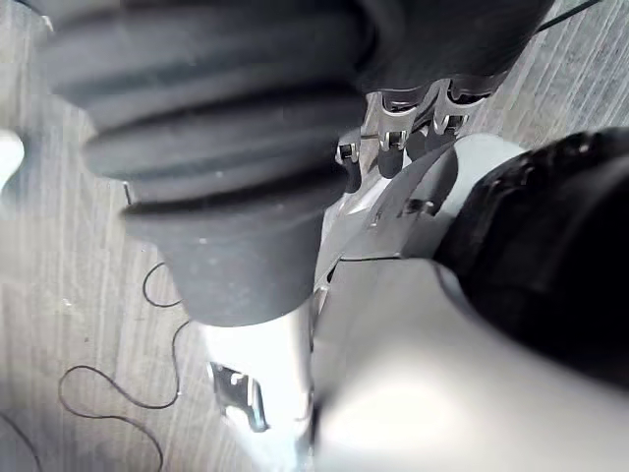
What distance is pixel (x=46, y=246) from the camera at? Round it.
84 centimeters.
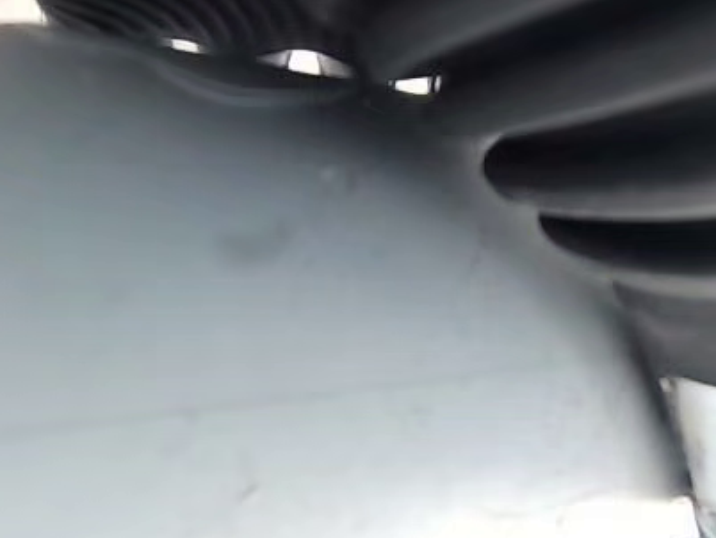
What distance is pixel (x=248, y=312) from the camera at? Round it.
7 centimeters.
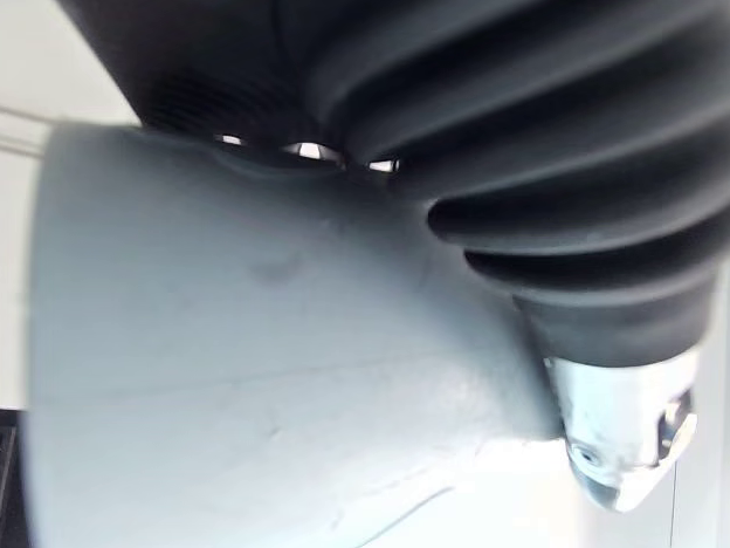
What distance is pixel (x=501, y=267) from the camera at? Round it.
6 centimeters.
